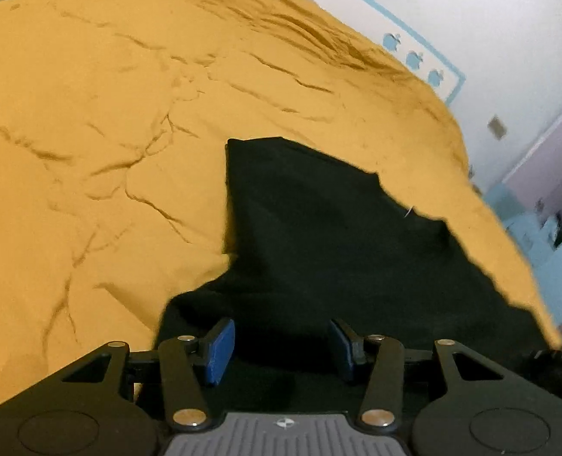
How far from the camera would you say the spot at 457,29 is in metres? Roughly is fine. Tell me briefly. Answer: 1.4m.
Depth to the spot at 438,210, please. In metres, please. Roughly is fine. Tell me briefly. Answer: About 0.7m.
From where the camera is, is the spot at 554,247 the more distant one compared to the spot at 242,98? (Y/N) Answer: Y.
I need to know: is the spot at 89,9 nearer the camera than the spot at 467,61 is? (Y/N) Answer: Y.
Give me the range from the camera to the spot at 373,39. In metres, please. Roughly is fine. Answer in a sentence. Answer: It's 1.5m away.
How far is the spot at 373,39 away from the spot at 467,61 in metres? Roughly is fine. Tell me briefly. Answer: Roughly 0.6m in a straight line.
